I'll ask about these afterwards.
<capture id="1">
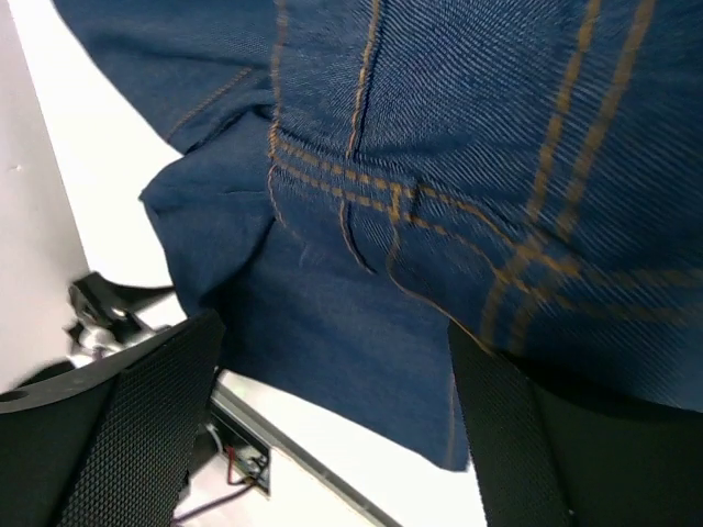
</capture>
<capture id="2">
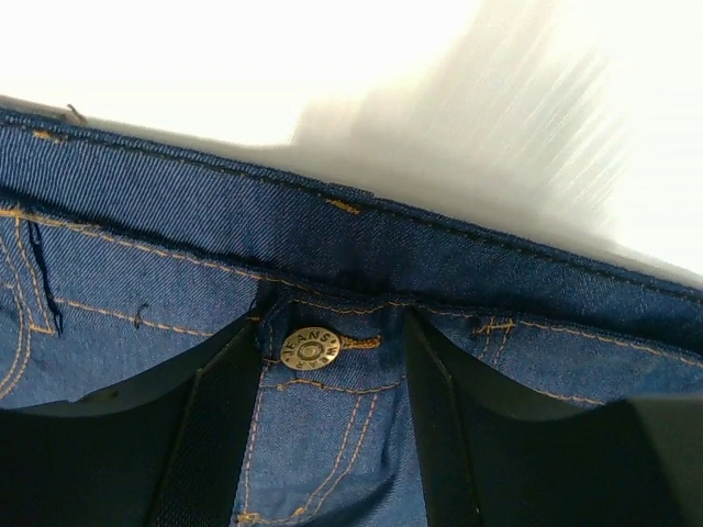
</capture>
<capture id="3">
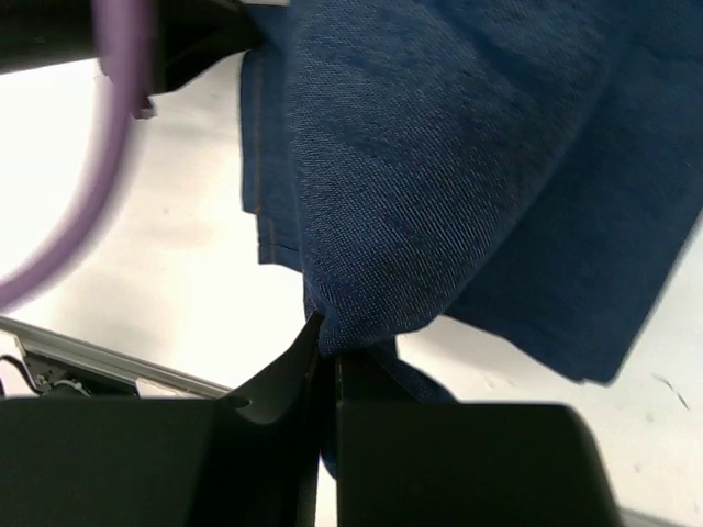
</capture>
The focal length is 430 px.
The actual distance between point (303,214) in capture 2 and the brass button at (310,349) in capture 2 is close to 4 cm.
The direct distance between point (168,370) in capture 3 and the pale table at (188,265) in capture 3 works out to 17 cm.
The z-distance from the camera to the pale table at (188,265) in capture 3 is 40 cm.
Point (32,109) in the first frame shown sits 51 cm from the camera.
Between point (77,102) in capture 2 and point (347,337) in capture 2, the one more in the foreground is point (77,102) in capture 2.
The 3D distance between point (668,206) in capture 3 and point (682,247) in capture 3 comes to 3 cm.
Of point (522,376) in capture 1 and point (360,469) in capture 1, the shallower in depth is point (522,376) in capture 1.
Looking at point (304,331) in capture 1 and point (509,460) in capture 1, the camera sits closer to point (509,460) in capture 1.
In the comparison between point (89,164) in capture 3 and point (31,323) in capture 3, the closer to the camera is point (89,164) in capture 3.
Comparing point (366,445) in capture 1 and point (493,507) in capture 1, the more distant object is point (366,445) in capture 1.
